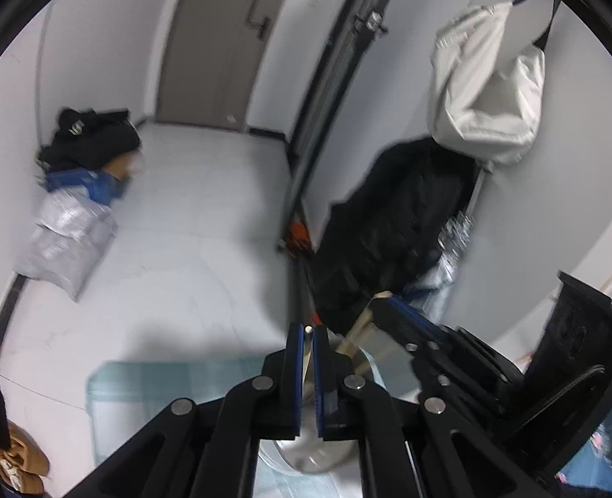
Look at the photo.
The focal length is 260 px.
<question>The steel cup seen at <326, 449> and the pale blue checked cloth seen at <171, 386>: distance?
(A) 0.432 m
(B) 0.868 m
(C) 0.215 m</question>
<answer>C</answer>
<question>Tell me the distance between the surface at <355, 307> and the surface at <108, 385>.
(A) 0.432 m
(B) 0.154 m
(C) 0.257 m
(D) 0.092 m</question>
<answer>A</answer>
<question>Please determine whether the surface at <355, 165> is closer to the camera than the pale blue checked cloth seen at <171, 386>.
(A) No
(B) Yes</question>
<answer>A</answer>
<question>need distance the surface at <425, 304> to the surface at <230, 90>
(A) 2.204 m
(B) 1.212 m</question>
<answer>A</answer>
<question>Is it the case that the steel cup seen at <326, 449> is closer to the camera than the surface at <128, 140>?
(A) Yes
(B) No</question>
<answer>A</answer>
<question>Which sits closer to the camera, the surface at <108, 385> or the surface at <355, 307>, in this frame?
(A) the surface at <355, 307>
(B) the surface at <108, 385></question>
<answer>B</answer>
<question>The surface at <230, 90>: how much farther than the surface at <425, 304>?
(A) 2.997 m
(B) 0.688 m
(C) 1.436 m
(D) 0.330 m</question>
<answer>C</answer>
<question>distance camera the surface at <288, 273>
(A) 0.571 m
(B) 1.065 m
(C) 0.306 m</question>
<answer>B</answer>
